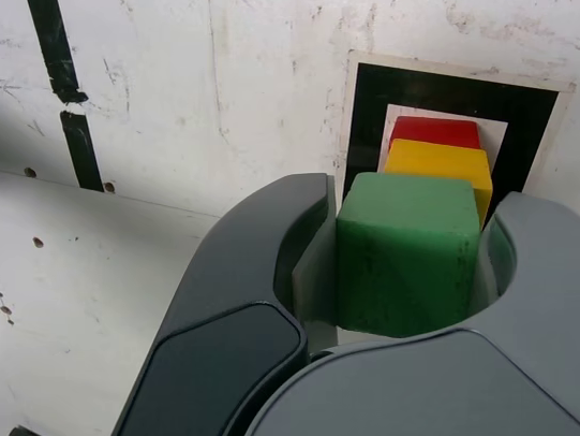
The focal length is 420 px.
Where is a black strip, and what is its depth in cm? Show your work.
Position in the image: (75, 128)
Opposite edges: (72, 113), (91, 189)
Size in pixels = √((91 − 72)² + (189 − 113)²) = 78 px
Real size ≈ 5.4 cm
Distance from the camera = focal length × real size / size in pixels = 420 × 5.4 / 78 = 29.1 cm
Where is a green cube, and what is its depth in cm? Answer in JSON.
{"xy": [406, 228], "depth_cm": 10.7}
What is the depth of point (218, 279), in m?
0.082
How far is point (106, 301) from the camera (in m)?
0.361
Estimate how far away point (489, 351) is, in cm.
6.1
